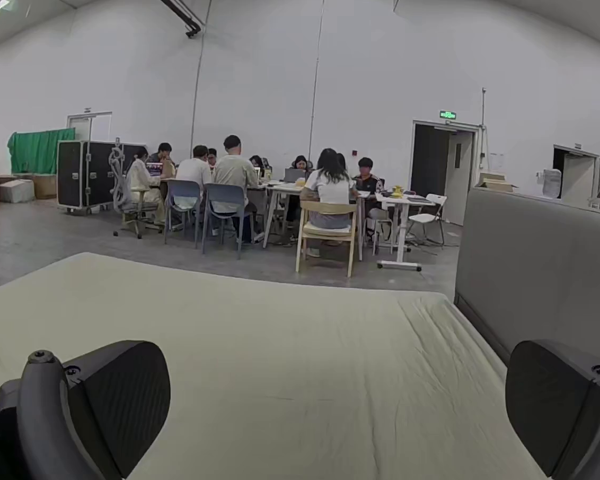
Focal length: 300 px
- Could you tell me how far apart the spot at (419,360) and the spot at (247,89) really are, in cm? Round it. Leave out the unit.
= 615
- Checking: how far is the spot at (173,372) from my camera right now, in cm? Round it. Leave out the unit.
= 73
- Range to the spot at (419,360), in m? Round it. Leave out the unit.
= 0.82
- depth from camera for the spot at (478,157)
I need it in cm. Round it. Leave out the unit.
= 551
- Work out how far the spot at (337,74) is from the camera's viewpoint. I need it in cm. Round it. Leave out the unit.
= 543
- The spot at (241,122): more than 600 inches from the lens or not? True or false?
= False
